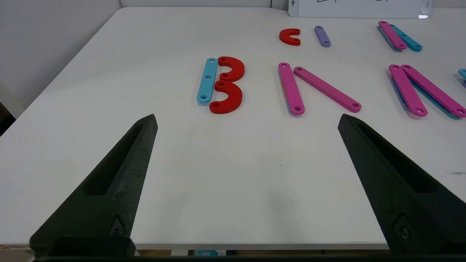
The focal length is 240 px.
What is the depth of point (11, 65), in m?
0.336
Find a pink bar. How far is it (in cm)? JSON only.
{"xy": [347, 102], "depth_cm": 32.6}
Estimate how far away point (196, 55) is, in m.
0.426
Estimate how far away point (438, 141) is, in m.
0.283
